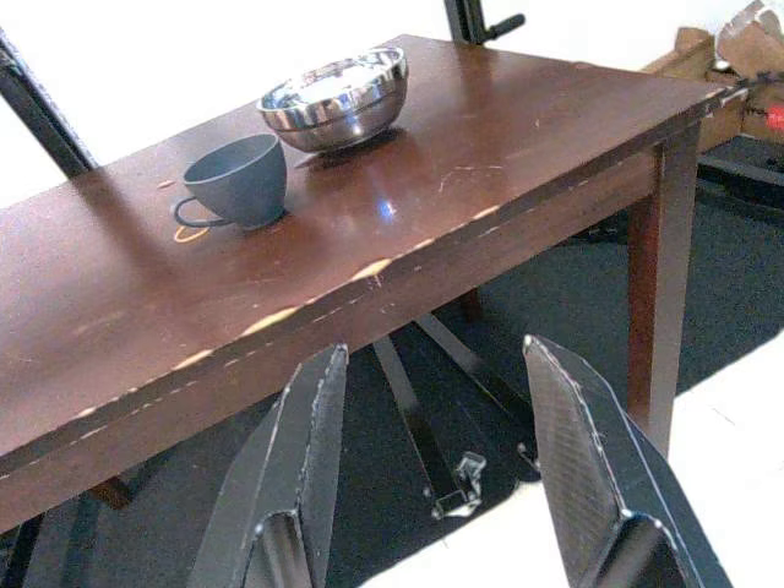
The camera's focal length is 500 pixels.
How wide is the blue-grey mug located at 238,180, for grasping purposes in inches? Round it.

4

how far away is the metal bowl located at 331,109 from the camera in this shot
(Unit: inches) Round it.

19

